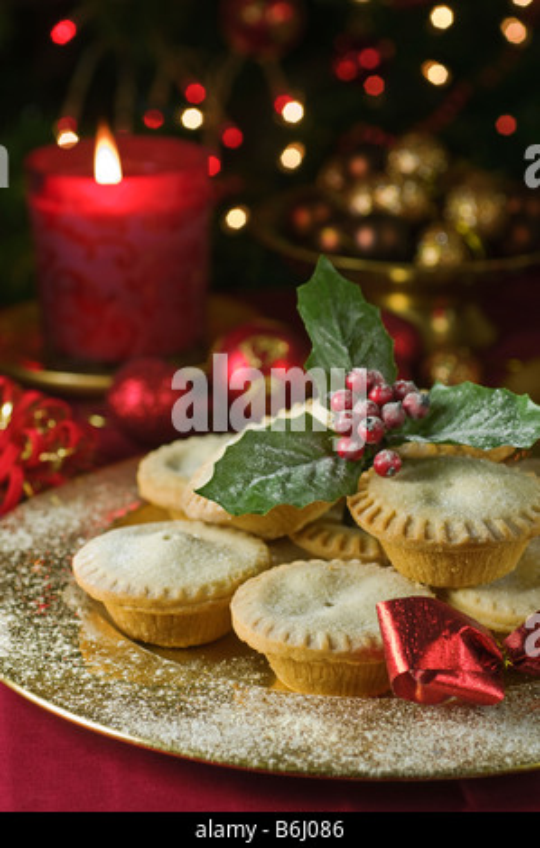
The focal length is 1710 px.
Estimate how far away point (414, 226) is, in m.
0.83
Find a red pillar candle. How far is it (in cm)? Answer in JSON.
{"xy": [121, 249], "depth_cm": 74.3}
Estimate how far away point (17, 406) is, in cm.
69.1
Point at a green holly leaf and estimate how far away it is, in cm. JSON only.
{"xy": [280, 470], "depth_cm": 55.0}
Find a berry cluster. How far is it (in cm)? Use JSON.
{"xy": [374, 415], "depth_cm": 55.4}
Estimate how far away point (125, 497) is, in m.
0.65
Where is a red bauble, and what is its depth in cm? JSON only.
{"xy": [145, 401], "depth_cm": 70.9}
